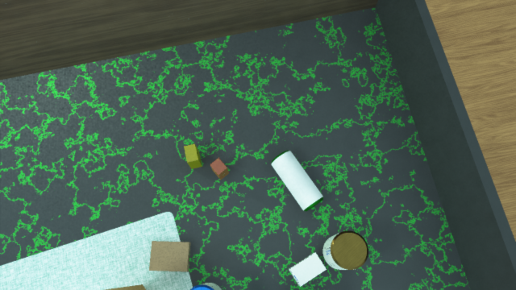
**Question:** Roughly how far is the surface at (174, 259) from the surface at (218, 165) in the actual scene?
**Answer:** ~8.7 in

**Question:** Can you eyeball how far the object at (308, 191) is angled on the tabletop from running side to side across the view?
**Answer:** ~56°

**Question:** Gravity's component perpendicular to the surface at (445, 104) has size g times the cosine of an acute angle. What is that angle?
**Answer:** ~90°

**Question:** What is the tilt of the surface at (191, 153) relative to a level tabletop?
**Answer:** ~1°

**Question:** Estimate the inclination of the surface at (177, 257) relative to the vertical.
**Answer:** ~90°

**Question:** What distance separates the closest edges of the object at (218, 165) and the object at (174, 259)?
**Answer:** ~6.0 in

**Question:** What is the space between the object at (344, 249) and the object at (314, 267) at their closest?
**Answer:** ~0.5 in

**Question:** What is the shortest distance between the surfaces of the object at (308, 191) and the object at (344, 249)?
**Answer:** ~2.9 in

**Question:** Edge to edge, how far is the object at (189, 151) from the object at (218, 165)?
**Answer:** ~1.0 in

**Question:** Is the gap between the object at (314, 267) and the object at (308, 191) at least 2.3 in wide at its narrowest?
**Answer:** yes

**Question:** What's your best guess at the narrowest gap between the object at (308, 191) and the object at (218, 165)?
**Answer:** ~3.8 in

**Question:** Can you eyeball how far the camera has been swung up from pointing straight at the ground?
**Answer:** ~16°

